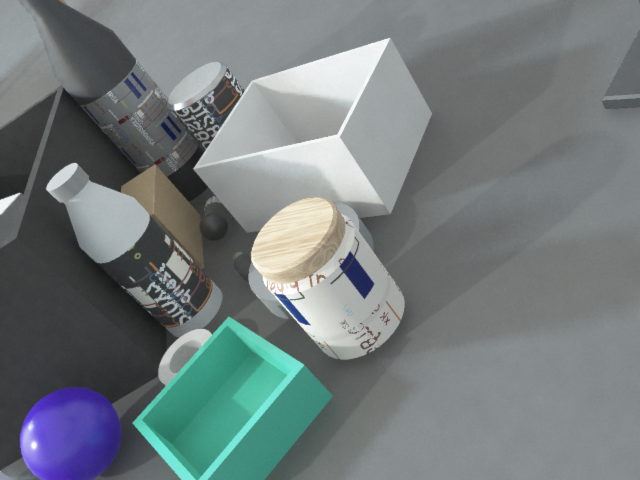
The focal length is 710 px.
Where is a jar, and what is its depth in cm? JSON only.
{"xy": [328, 278], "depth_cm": 43.8}
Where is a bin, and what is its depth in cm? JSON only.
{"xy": [312, 112], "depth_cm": 70.5}
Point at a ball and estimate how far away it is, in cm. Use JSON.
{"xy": [70, 435], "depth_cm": 50.5}
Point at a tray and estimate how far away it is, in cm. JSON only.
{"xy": [226, 406], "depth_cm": 52.1}
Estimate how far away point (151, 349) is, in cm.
59.3
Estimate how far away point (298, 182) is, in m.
0.595
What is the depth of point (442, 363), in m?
0.447
